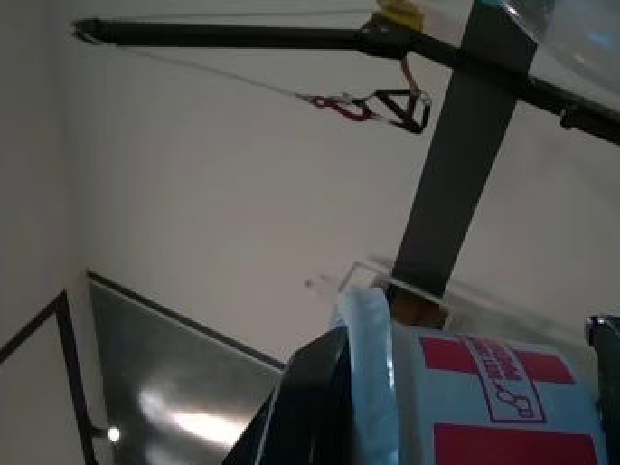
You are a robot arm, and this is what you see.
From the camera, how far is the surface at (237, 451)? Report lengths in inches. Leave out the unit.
3.1
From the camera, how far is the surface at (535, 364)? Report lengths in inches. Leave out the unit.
3.9
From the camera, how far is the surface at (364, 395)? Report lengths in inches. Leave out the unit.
3.5
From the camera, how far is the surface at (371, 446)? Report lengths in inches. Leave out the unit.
3.3
